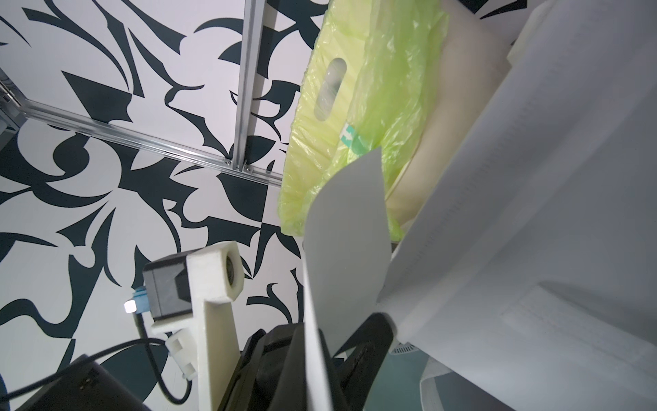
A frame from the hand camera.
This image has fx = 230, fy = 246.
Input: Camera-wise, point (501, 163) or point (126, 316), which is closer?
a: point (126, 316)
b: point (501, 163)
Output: b
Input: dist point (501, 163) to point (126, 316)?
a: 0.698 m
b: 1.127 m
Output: a
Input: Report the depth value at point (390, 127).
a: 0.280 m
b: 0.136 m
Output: b
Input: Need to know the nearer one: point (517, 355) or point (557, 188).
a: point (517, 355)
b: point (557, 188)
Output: b
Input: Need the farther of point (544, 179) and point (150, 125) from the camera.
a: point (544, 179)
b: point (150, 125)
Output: b
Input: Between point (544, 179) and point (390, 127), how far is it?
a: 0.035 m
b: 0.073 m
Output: b
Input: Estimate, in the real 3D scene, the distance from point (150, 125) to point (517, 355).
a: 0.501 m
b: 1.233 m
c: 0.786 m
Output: c
